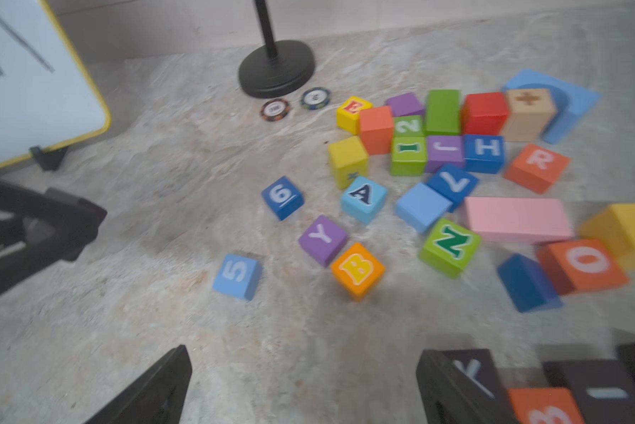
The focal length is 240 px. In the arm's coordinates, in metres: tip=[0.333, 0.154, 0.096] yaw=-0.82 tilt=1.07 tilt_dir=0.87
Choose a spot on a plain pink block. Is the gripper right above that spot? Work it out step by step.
Plain pink block: at (530, 221)
Going straight down, the gripper lands at: (328, 375)
Error right in the image ≈ 0.153 m
Error up in the image ≈ 0.087 m
Image right, in the arm's axes = (cos(yaw), sin(yaw)) = (cos(-0.82), sin(-0.82)) = (0.682, -0.731)
Image up, in the arm's axes = (-sin(yaw), cos(yaw)) = (0.731, 0.682)
Move = error right * image right + error up * image up = 0.153 * (0.682, -0.731) + 0.087 * (0.731, 0.682) = (0.168, -0.053) m
Target = tip + move = (0.333, 0.154) + (0.168, -0.053) = (0.501, 0.101) m
Distance to move = sqrt(0.168^2 + (-0.053)^2) = 0.176 m
Lined up (within 0.02 m)? 0.176 >= 0.02, so no
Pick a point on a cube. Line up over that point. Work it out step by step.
Cube: at (363, 198)
Going straight down, the gripper lands at: (328, 375)
Error right in the image ≈ 0.040 m
Error up in the image ≈ 0.119 m
Image right, in the arm's axes = (cos(yaw), sin(yaw)) = (cos(-0.82), sin(-0.82)) = (0.682, -0.731)
Image up, in the arm's axes = (-sin(yaw), cos(yaw)) = (0.731, 0.682)
Move = error right * image right + error up * image up = 0.040 * (0.682, -0.731) + 0.119 * (0.731, 0.682) = (0.114, 0.052) m
Target = tip + move = (0.333, 0.154) + (0.114, 0.052) = (0.447, 0.206) m
Distance to move = sqrt(0.114^2 + 0.052^2) = 0.125 m
Already lined up (within 0.02 m)? 0.125 >= 0.02, so no
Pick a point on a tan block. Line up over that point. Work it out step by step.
Tan block: at (530, 103)
Going straight down, the gripper lands at: (328, 375)
Error right in the image ≈ 0.186 m
Error up in the image ≈ 0.183 m
Image right, in the arm's axes = (cos(yaw), sin(yaw)) = (cos(-0.82), sin(-0.82)) = (0.682, -0.731)
Image up, in the arm's axes = (-sin(yaw), cos(yaw)) = (0.731, 0.682)
Move = error right * image right + error up * image up = 0.186 * (0.682, -0.731) + 0.183 * (0.731, 0.682) = (0.261, -0.011) m
Target = tip + move = (0.333, 0.154) + (0.261, -0.011) = (0.594, 0.143) m
Distance to move = sqrt(0.261^2 + (-0.011)^2) = 0.261 m
Already lined up (within 0.02 m)? 0.261 >= 0.02, so no
